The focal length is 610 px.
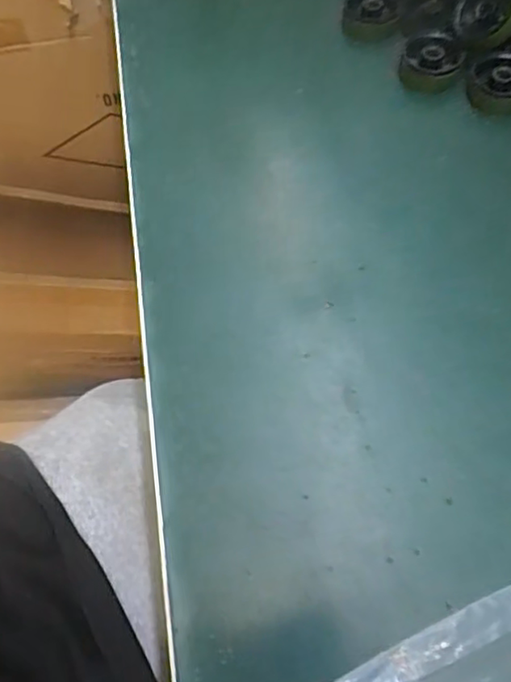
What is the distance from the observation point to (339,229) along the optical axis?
0.758ft

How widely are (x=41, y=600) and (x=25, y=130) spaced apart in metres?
0.726

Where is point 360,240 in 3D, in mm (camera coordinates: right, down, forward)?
(39, -37, 228)

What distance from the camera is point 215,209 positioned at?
9.52 inches

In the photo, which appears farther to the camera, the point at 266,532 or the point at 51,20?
the point at 51,20

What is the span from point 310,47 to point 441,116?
0.229ft

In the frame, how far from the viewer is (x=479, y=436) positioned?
191 millimetres

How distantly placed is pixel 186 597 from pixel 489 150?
20.3 cm

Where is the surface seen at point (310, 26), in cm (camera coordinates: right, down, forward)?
(2.5, -14.5, 28.2)

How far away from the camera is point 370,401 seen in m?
0.197

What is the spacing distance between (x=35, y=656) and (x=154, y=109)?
289mm

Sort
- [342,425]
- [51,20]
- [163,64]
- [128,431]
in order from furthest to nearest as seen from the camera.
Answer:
[51,20], [128,431], [163,64], [342,425]

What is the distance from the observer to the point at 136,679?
1.100 feet

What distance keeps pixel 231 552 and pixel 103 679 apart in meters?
0.212

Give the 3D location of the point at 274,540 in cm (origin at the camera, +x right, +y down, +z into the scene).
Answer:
(0.5, 5.8, 17.9)

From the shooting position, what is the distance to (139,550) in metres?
0.369

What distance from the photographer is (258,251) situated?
0.757 feet

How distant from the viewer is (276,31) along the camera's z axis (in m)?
0.285

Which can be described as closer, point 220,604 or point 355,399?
point 220,604

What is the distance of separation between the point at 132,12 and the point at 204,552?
24.8cm

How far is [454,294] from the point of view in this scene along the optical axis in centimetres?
21.8

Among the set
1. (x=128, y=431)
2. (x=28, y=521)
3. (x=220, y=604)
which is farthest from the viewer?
(x=128, y=431)
